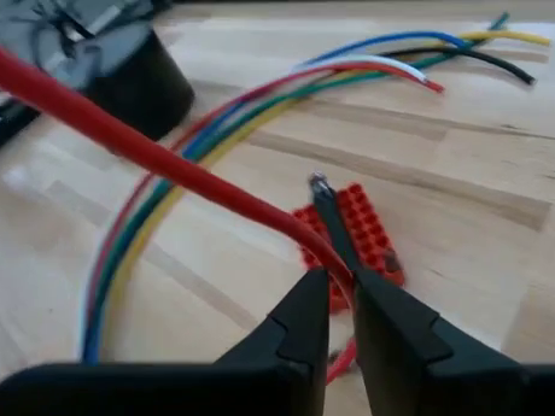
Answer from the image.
(1) Are the gripper fingertips closer than 9 inches to the small red block at column 357, row 235?
(A) No
(B) Yes
Solution: B
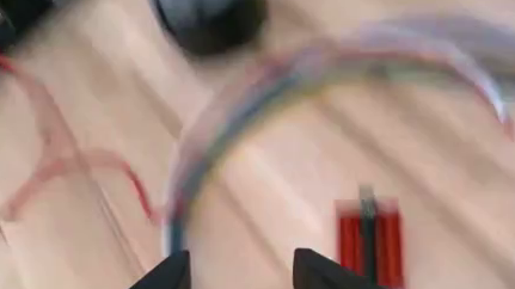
(2) Are the gripper fingertips closer than 5 inches to the small red block at column 372, row 243?
(A) Yes
(B) No
Solution: B
